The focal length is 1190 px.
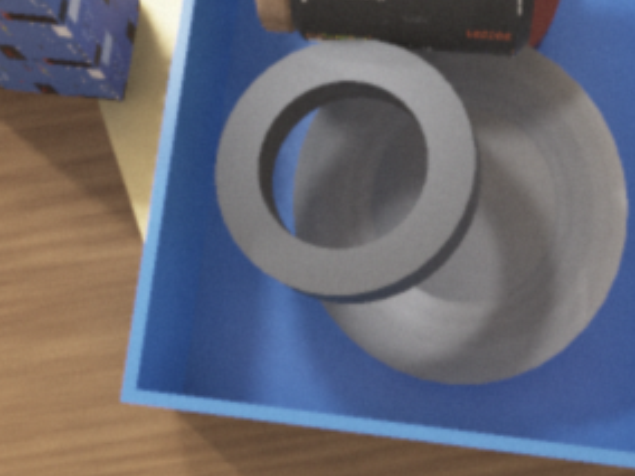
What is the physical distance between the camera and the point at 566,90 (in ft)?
1.789

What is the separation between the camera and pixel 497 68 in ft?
1.853

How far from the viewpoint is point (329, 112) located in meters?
0.603

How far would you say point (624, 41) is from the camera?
0.626 meters

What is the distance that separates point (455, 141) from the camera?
505 mm

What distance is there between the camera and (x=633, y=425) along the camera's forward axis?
1.951ft

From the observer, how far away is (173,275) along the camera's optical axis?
547mm

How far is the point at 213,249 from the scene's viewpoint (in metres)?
0.620

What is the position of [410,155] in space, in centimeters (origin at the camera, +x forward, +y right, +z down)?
(60.0, 4.7, -4.2)

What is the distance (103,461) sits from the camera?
2.000 ft
